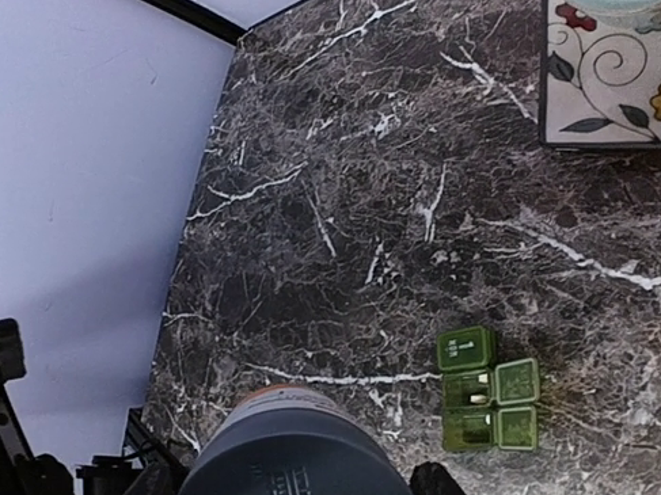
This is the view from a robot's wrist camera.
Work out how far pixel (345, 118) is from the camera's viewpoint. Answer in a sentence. It's roughly 50.7 centimeters from the lens.
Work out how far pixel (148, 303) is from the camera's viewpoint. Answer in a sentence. It's roughly 74.8 centimeters from the lens.
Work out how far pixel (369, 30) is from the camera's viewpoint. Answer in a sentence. It's roughly 51.1 centimeters from the lens.
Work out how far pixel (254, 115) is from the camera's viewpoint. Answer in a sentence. It's roughly 65.7 centimeters from the lens.
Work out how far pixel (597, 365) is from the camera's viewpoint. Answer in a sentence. It's roughly 26.4 centimeters from the lens.
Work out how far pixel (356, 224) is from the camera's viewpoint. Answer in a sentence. It's roughly 45.6 centimeters from the lens.
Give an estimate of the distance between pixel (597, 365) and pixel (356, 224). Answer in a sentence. I get 26.3 centimeters.
